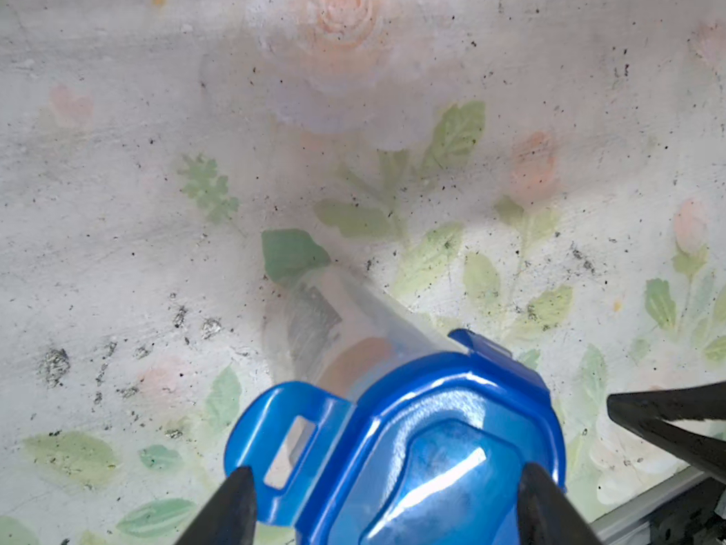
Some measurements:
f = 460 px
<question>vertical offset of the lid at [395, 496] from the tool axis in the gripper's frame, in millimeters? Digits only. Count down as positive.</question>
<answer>35</answer>
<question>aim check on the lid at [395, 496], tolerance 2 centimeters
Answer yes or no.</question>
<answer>no</answer>
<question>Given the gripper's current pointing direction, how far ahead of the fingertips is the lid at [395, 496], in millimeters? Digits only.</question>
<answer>24</answer>
